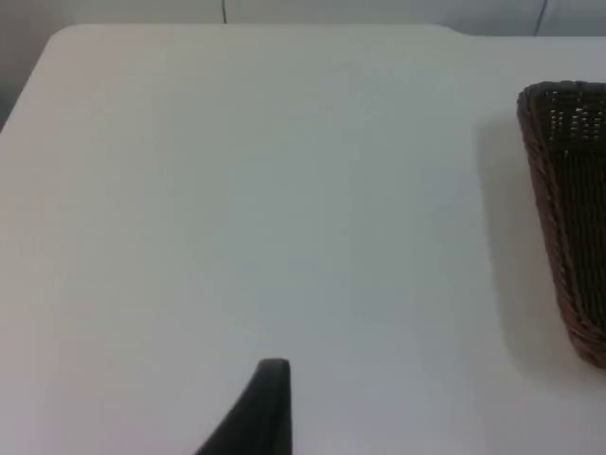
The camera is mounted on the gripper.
1. From the camera, how far is point x=282, y=324?
45.6 cm.
2. Calculate the distance from point x=133, y=325 to point x=420, y=35.
50.9 cm.
3. Depth estimate for point x=483, y=244, please.
51.1 cm.
4. Camera distance of point x=154, y=151?
58.7 cm.
5. Give me the depth of point x=238, y=155.
58.4 cm.
6. Does point x=505, y=27 lie farther from the camera than point x=133, y=325?
Yes.
7. dist point x=238, y=155 to point x=505, y=27?
41.4 cm.
8. Calculate the distance from point x=483, y=244 to point x=282, y=324.
19.3 cm.
